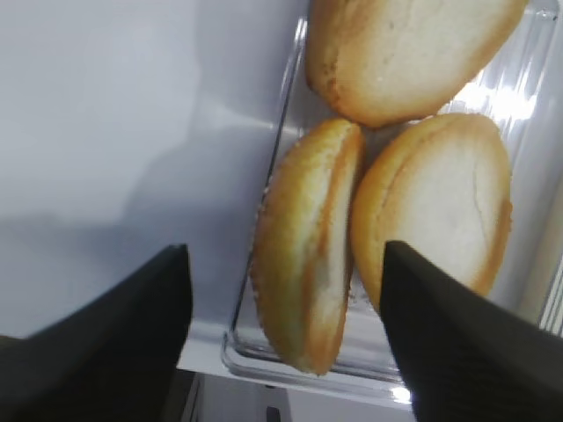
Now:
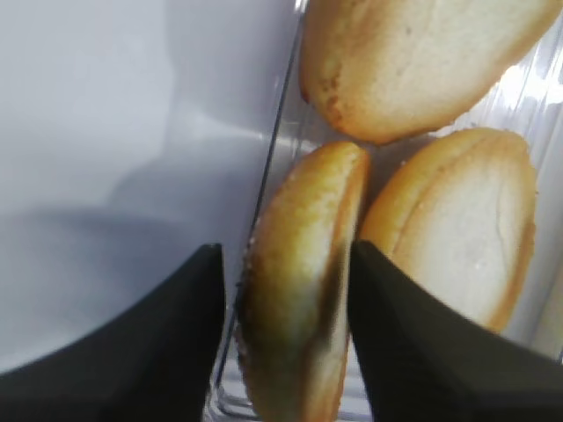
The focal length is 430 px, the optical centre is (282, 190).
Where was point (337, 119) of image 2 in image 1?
[336, 99]
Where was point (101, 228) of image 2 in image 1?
[132, 204]
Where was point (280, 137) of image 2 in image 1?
[287, 125]
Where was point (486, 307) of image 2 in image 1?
[468, 270]
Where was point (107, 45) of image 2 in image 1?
[144, 47]
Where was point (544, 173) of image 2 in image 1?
[519, 162]
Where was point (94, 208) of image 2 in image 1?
[126, 186]
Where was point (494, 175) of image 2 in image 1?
[469, 151]
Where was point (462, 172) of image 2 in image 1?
[439, 145]
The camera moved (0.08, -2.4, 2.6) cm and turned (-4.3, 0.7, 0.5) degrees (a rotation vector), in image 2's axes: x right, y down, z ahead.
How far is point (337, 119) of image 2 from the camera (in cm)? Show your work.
In image 1: (336, 99)
Lens distortion: small
Corrected for the turn = (336, 99) rotated by (4.3, -0.7, -0.5) degrees = (331, 64)
Parallax in y = 64 - 119 = -55 px
Pixels from centre = 64 - 190 = -126 px
Depth = (focal length × move down - pixels from centre × move ahead) / parallax = (430 × (-2.4) - (-126) × 2.6) / (-55) = (-1032 - (-327.6)) / (-55) = -704.4 / (-55) = 12.8 cm
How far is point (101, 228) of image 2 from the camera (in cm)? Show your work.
In image 1: (132, 204)
Lens distortion: small
Corrected for the turn = (132, 204) rotated by (4.3, -0.7, -0.5) degrees = (126, 173)
Parallax in y = 173 - 228 = -55 px
Pixels from centre = 173 - 190 = -17 px
Depth = (focal length × move down - pixels from centre × move ahead) / parallax = (430 × (-2.4) - (-17) × 2.6) / (-55) = (-1032 - (-44.2)) / (-55) = -987.8 / (-55) = 18.0 cm
